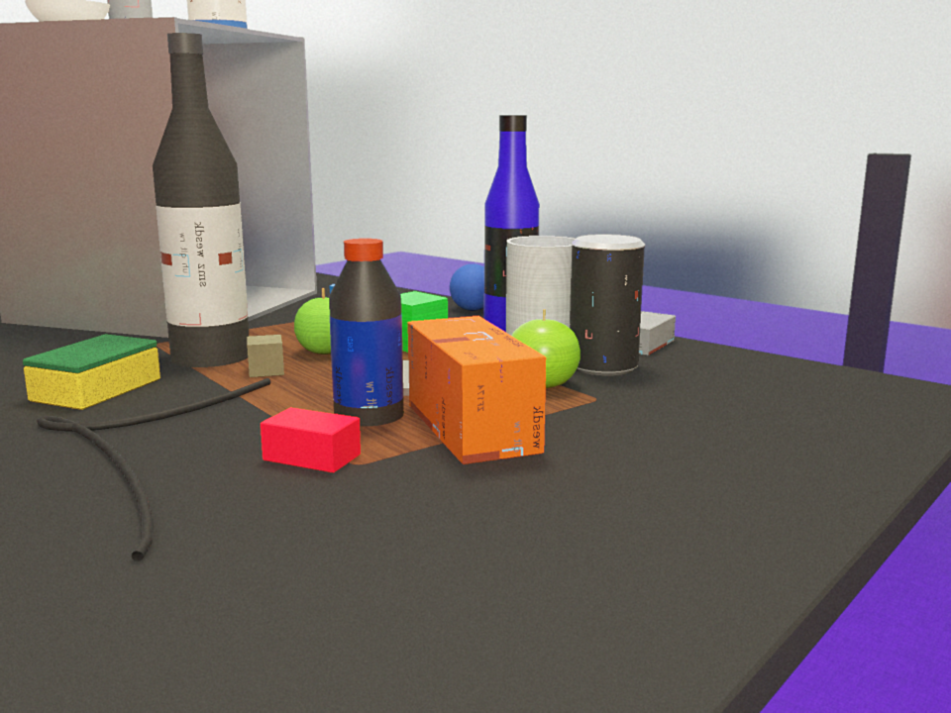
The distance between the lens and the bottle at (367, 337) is 66cm.
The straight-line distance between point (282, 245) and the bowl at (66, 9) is 37cm.
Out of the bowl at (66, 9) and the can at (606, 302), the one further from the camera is the bowl.
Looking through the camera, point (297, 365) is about 85cm away.
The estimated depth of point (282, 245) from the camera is 117cm.
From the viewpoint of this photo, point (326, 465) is 60cm away.
